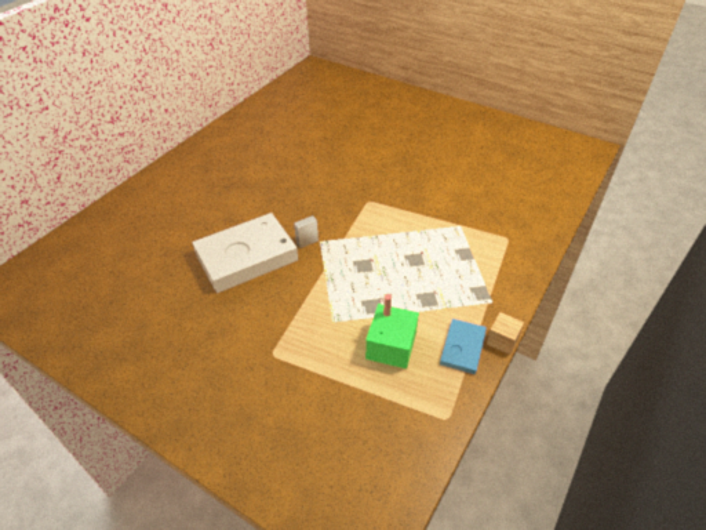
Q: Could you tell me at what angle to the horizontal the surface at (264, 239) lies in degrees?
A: 0 deg
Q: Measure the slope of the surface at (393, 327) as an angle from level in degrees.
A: 0 deg
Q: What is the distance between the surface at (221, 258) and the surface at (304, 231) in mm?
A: 169 millimeters
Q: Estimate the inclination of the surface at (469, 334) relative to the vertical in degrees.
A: 90 deg
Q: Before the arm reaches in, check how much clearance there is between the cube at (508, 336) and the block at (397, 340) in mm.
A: 121 millimeters
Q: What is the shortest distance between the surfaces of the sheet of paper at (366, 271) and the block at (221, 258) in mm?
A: 49 millimeters
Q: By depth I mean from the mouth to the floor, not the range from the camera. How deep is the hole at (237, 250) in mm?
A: 6 millimeters
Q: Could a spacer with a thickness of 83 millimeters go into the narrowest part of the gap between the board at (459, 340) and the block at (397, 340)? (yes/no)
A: no
